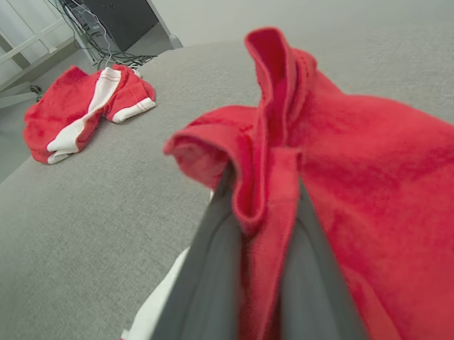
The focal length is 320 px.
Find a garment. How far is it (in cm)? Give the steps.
Location: (109, 94)
Opposite edges: (25, 139), (135, 72)
Size in the image = sqrt((135 - 25)**2 + (139 - 72)**2) = 129 px
Real size ~ 16.8 cm
Distance from the camera = focal length * real size / size in the image = 320 * 16.8 / 129 = 41.7 cm
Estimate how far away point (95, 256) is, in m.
0.250
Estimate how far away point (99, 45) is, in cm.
210.6
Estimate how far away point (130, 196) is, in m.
0.285
